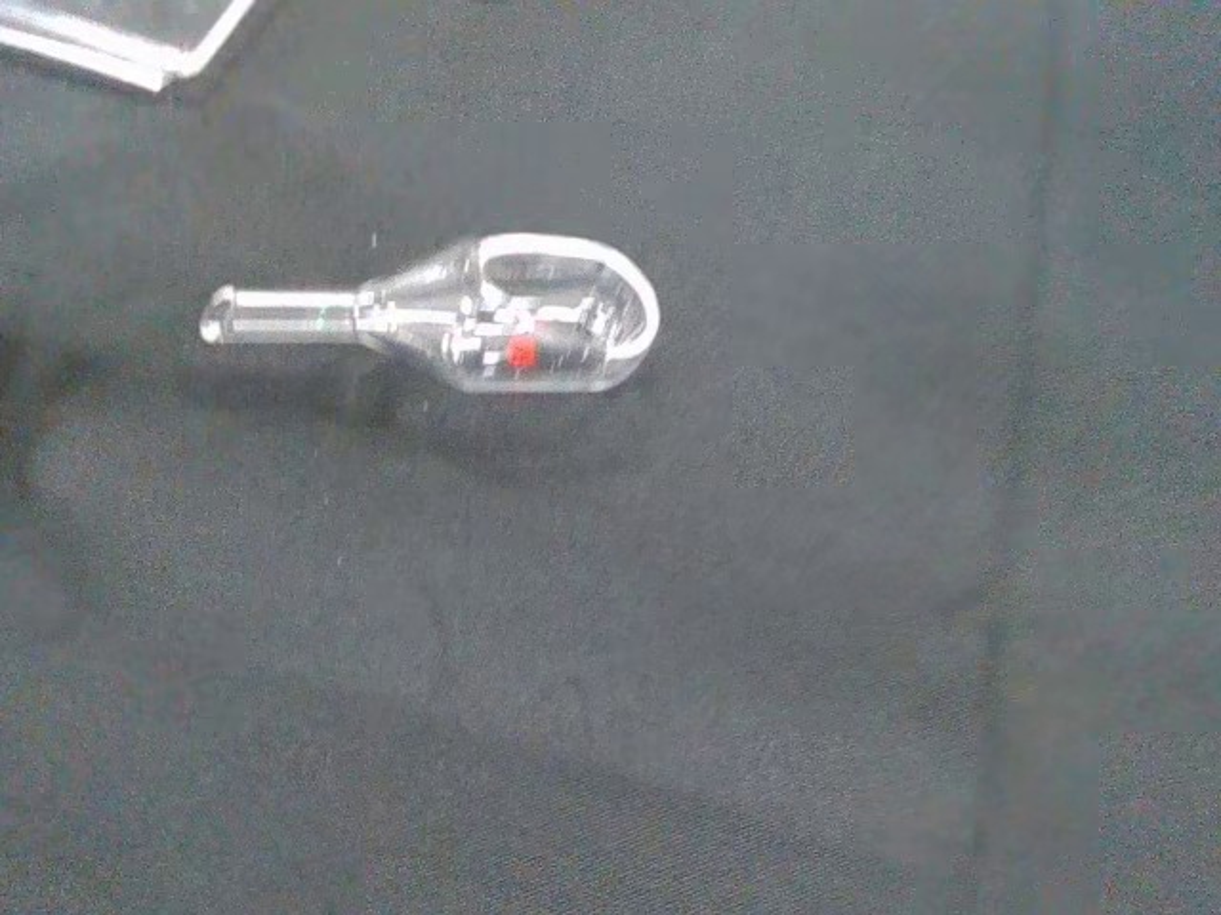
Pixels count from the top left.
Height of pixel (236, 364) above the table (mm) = 0
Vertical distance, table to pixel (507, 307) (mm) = 21
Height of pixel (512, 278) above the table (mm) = 23
